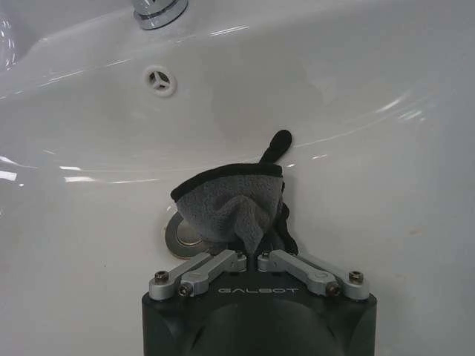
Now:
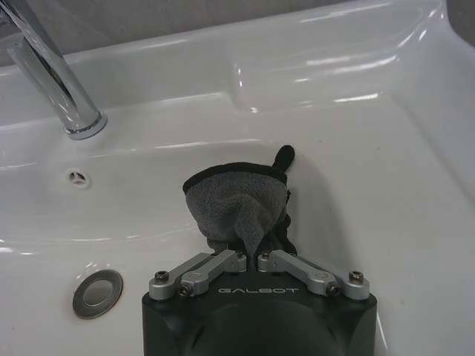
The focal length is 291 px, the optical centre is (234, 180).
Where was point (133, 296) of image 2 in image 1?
hidden
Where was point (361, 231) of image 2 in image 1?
out of view
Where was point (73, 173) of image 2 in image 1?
[153, 74]
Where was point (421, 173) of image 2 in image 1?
out of view
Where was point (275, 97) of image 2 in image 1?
out of view
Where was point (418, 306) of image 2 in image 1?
out of view
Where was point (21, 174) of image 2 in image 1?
[89, 82]
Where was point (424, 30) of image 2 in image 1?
out of view
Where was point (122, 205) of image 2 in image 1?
[217, 117]
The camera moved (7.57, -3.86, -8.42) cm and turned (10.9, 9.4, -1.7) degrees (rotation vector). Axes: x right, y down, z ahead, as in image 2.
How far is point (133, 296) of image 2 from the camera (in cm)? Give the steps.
In image 1: hidden, so can't triangulate
Depth by eye ≈ 32.6 cm
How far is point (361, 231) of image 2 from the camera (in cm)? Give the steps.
In image 1: out of view, so can't triangulate
Depth by eye ≈ 19.8 cm
